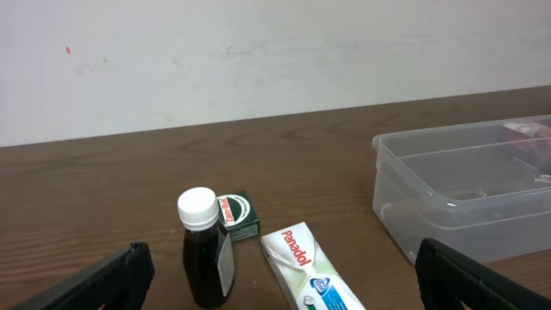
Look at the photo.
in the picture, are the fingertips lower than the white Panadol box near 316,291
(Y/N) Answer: N
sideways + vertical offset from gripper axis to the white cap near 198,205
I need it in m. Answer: Left 0.058 m, down 0.051 m
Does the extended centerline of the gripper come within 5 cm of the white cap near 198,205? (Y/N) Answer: N
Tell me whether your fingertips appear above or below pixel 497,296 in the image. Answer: Above
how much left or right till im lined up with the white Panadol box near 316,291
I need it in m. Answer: Right 0.032 m
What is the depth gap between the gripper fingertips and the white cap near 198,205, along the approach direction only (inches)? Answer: 3.8 in
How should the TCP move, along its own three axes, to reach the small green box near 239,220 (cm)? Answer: Left 4.2 cm, down 13.0 cm, forward 17.9 cm
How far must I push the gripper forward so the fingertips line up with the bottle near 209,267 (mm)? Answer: 90 mm
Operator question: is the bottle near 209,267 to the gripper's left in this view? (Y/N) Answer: Y
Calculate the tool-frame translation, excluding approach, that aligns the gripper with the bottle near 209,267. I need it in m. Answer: Left 0.054 m, down 0.106 m
